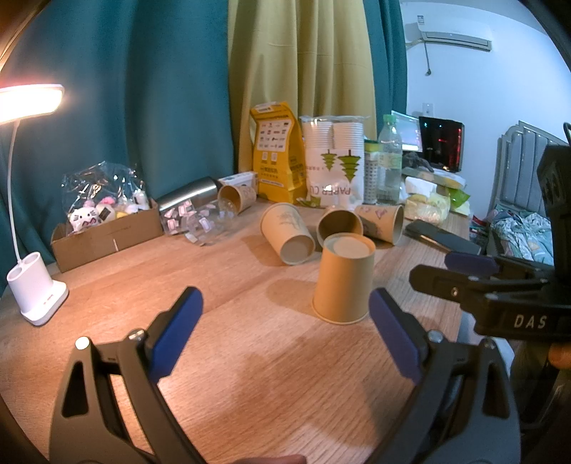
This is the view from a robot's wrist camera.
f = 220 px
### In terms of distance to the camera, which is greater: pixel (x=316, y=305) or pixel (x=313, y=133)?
pixel (x=313, y=133)

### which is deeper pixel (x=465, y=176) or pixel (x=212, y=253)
pixel (x=465, y=176)

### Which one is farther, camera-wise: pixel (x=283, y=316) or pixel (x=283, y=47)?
pixel (x=283, y=47)

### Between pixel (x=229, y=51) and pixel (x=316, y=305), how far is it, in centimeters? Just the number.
64.2

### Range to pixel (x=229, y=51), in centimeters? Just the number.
44.1

